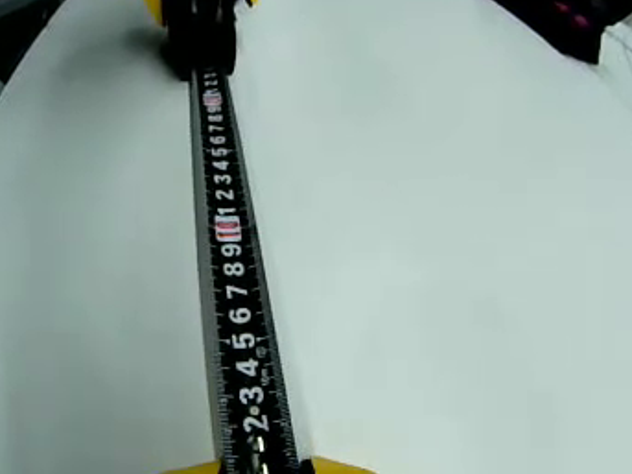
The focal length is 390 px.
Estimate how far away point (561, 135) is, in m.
0.205
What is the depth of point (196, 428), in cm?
13.4
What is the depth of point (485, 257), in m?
0.163
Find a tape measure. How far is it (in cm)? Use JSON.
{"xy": [258, 454], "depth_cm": 11.4}
